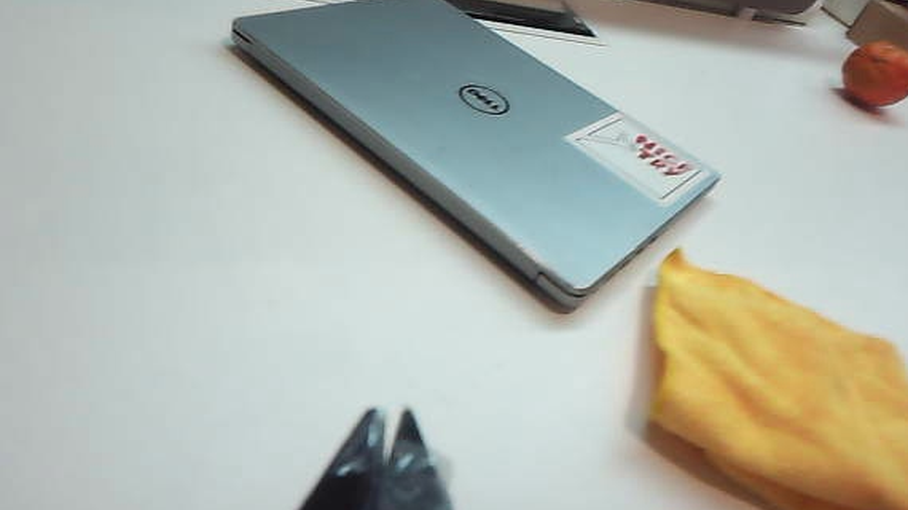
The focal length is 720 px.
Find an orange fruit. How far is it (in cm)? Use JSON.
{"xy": [880, 75], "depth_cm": 84.5}
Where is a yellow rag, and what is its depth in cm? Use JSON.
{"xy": [789, 388], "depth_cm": 39.2}
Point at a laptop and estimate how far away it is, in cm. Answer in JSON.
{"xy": [462, 123], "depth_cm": 51.5}
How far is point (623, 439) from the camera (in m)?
0.354
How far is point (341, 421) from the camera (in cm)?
31.5
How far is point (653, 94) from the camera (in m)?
0.718
